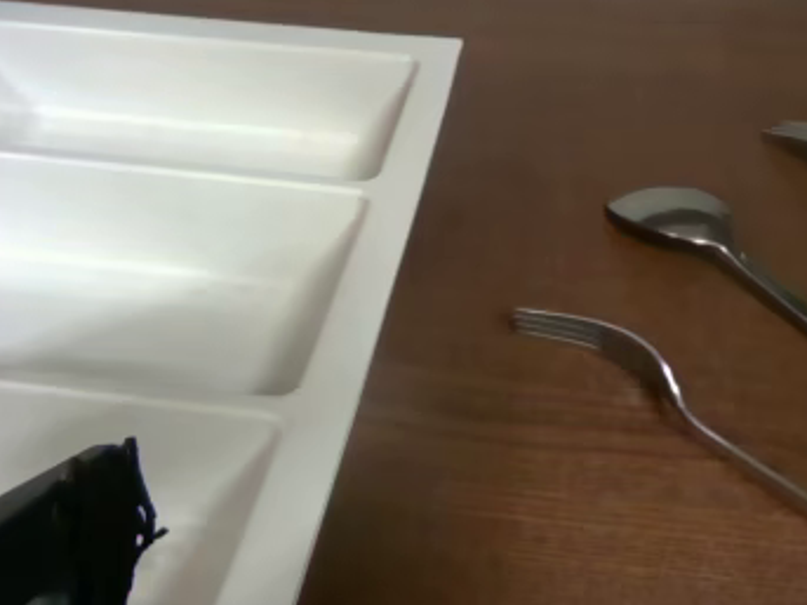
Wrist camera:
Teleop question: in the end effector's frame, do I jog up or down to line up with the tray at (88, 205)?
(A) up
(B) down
(B) down
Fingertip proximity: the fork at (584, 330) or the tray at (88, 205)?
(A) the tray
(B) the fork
(B) the fork
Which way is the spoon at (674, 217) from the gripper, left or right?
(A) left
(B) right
(B) right
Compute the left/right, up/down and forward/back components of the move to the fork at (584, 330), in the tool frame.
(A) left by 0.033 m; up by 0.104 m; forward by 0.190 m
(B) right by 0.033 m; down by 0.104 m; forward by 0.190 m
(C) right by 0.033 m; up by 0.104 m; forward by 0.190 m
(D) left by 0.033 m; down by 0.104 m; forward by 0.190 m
(B) right by 0.033 m; down by 0.104 m; forward by 0.190 m
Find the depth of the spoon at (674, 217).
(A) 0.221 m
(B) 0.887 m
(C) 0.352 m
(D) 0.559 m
(C) 0.352 m
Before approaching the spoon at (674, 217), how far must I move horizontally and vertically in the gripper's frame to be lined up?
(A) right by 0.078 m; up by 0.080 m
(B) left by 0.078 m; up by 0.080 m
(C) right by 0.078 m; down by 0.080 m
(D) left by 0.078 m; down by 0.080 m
(C) right by 0.078 m; down by 0.080 m
